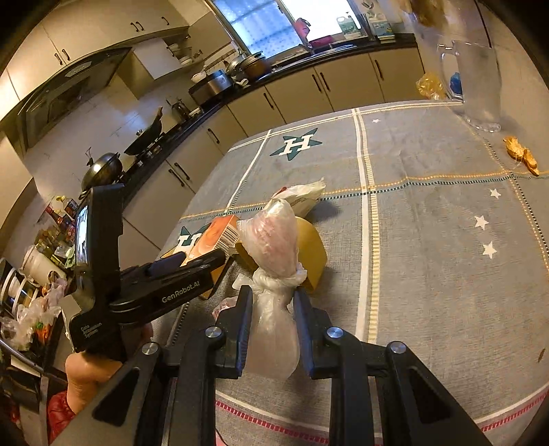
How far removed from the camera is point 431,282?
12.7cm

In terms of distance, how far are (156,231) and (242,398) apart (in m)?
0.964

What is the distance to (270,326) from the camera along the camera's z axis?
0.352 feet

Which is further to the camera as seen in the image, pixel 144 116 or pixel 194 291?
pixel 144 116

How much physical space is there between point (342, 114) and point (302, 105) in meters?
1.069

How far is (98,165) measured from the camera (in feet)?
2.592

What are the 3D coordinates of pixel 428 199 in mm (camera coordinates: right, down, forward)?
(162, -39, 169)

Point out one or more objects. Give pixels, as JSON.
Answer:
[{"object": "yellow scrap", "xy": [522, 157]}, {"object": "clear plastic bag", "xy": [275, 240]}, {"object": "clear glass jug", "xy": [474, 86]}]

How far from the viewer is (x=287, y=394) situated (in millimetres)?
127

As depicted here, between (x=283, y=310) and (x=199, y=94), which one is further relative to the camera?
(x=199, y=94)

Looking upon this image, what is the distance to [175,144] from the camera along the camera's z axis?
1013 mm

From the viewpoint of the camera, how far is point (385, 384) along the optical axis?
0.182 feet

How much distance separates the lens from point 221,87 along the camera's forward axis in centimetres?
127.5

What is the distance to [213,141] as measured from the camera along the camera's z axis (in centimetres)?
126.7

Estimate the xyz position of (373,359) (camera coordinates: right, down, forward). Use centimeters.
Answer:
(4.0, 4.8, 6.4)

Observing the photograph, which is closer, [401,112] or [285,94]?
[401,112]

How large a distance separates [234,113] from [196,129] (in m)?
0.431

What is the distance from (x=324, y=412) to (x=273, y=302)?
96mm
